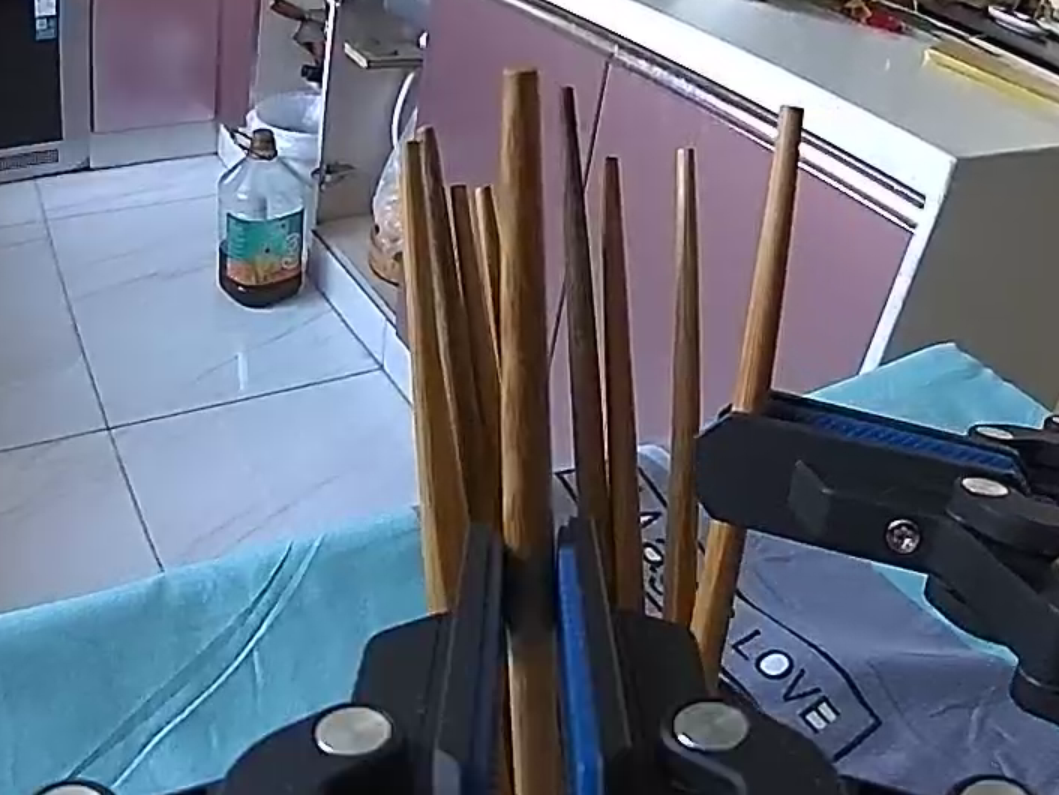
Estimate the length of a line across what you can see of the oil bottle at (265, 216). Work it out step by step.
True span ~ 33.9 cm
Edges: (265, 125), (265, 308)
Apparent span = 308 - 125 = 183 px
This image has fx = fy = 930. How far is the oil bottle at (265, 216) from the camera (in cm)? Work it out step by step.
Depth = focal length * true span / apparent span = 930 * 33.9 / 183 = 172.3 cm
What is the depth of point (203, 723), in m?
0.25
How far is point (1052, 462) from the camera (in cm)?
13.9
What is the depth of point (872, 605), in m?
0.34
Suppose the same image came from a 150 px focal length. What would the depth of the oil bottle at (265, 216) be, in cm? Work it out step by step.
Depth = focal length * true span / apparent span = 150 * 33.9 / 183 = 27.8 cm
